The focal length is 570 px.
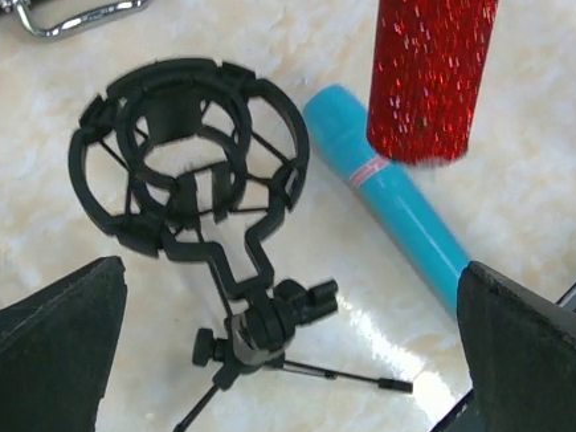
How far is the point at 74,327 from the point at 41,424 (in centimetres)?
2.0

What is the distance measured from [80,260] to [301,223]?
0.155 metres

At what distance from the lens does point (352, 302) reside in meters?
0.401

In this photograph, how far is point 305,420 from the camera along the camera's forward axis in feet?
1.228

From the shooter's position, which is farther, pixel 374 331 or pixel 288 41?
pixel 288 41

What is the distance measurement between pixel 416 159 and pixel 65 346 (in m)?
0.138

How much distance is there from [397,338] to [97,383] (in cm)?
29.6

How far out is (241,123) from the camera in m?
0.224

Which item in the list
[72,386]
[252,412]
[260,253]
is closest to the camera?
[72,386]

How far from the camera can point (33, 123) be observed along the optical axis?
411 millimetres

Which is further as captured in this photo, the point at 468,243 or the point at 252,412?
the point at 468,243

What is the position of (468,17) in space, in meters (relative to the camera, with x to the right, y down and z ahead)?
(0.057, -0.063, 0.180)

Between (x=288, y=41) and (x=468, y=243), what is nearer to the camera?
(x=468, y=243)

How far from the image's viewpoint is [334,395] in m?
0.381

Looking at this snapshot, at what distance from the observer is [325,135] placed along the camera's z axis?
15.79 inches

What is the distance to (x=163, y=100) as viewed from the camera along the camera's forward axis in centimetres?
23.4

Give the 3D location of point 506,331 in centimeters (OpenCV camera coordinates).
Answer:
(4.3, 2.3, 11.4)

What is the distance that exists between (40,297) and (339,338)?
29.8 cm

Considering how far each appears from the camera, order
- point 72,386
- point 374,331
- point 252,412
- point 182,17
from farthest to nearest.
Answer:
1. point 182,17
2. point 374,331
3. point 252,412
4. point 72,386

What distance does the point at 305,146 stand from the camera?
0.237 metres

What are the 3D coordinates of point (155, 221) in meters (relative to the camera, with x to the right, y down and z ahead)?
(-0.050, 0.002, 0.215)

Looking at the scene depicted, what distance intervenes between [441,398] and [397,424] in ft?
0.117

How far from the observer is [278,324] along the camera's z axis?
0.196 meters
